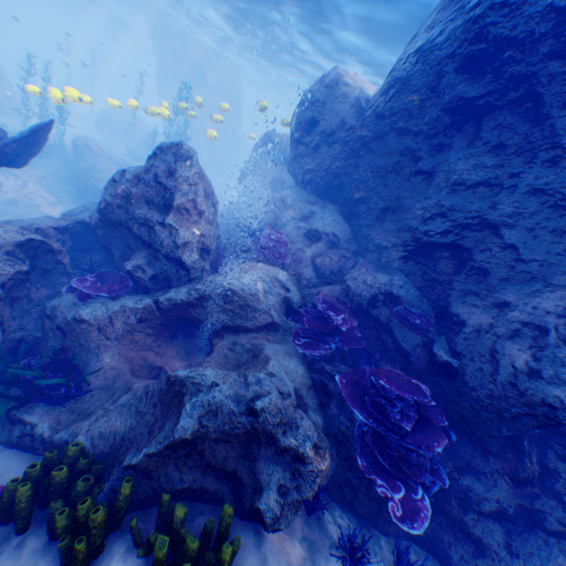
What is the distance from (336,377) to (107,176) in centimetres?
2008

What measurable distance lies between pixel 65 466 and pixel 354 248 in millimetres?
7320

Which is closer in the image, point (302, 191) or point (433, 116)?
point (433, 116)

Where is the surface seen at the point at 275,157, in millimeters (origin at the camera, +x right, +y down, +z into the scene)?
(-374, -6225, 14078)

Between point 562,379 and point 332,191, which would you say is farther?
point 332,191

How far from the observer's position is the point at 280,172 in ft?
45.8

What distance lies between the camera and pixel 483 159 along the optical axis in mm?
5477

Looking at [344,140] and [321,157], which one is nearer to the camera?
[344,140]

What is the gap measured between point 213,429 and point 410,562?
3.67 meters

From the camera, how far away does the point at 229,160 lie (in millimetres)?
35938

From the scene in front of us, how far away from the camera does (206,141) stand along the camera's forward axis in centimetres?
3556

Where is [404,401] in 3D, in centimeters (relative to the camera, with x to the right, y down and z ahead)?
(189, 183, 439)

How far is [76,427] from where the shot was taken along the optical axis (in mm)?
4211

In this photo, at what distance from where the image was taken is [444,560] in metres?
4.86

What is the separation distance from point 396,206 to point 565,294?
3.68m

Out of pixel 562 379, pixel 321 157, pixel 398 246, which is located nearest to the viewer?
pixel 562 379

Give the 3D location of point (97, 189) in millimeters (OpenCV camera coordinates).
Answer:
(-11703, -5893, 17875)

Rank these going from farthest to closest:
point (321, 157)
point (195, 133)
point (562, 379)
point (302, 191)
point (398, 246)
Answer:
1. point (195, 133)
2. point (302, 191)
3. point (321, 157)
4. point (398, 246)
5. point (562, 379)

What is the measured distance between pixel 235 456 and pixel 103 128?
41.2m

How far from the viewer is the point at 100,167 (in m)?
18.5

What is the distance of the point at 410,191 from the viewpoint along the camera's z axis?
664 cm

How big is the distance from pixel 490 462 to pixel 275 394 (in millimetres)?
3937

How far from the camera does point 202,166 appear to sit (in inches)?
1441
